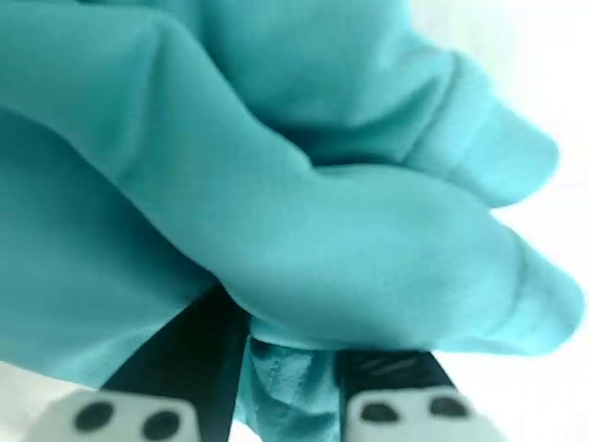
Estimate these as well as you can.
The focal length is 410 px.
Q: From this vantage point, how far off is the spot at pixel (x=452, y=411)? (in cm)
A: 7.5 cm.
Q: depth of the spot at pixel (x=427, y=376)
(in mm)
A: 87 mm.
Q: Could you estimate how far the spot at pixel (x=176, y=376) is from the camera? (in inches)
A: 3.4 in.
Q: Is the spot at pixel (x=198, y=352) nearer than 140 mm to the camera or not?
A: Yes.
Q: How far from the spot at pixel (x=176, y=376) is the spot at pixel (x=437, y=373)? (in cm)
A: 5.5 cm.
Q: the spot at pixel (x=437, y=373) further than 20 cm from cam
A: No.
